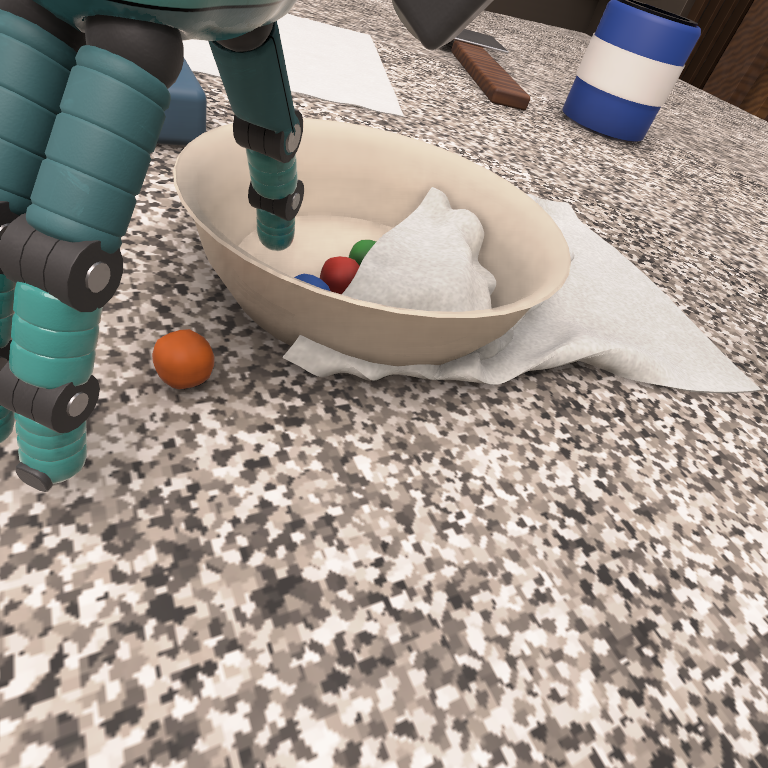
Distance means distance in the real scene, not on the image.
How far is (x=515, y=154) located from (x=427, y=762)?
1.769ft

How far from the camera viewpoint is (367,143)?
345mm

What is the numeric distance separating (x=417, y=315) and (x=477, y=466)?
7.1 centimetres

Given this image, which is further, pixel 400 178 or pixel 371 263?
pixel 400 178

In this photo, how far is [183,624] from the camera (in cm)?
15.7

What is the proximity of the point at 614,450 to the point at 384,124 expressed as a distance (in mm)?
400

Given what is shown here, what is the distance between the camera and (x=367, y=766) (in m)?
0.143

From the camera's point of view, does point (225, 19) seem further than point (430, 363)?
No

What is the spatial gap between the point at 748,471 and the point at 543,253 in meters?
0.151

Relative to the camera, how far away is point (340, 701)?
153mm

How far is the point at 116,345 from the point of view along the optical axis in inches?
9.06

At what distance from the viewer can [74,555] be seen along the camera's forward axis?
0.164m

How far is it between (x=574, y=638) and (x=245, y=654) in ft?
0.356

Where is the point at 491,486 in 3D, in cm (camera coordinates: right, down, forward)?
(4.4, 4.2, 22.3)

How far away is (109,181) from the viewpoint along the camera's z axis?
4.52 inches

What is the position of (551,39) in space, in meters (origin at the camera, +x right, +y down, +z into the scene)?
(0.376, -0.773, 1.212)

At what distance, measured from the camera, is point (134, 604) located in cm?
15.8

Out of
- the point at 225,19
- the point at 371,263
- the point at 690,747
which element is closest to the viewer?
the point at 225,19

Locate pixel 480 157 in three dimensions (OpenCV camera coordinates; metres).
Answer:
(0.092, -0.217, 0.518)

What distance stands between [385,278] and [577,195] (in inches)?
12.83

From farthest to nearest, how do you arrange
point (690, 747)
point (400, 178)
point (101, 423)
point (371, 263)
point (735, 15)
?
point (735, 15)
point (400, 178)
point (371, 263)
point (101, 423)
point (690, 747)

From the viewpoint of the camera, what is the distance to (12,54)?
112 mm

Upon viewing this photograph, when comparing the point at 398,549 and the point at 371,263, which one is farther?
the point at 371,263
